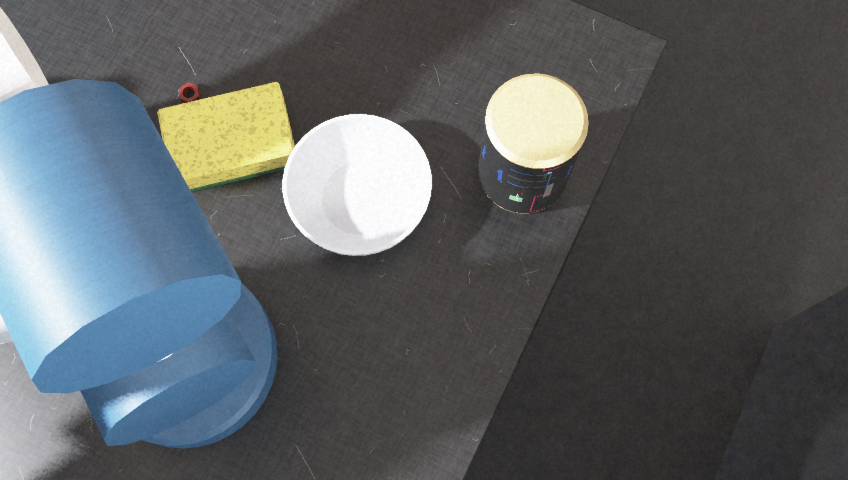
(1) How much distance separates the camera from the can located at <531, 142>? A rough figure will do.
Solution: Maybe 66cm.
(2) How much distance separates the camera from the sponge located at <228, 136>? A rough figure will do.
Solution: Maybe 74cm.
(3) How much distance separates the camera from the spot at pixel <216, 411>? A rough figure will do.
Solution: Maybe 68cm.
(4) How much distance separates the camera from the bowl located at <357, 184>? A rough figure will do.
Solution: Maybe 76cm.
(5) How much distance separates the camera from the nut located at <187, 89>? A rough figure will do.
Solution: Maybe 79cm.
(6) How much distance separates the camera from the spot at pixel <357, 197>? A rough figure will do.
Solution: Maybe 76cm.
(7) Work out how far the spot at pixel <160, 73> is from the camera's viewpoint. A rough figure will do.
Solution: Maybe 79cm.
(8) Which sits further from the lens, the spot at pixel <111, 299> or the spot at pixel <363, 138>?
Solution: Farther: the spot at pixel <363, 138>
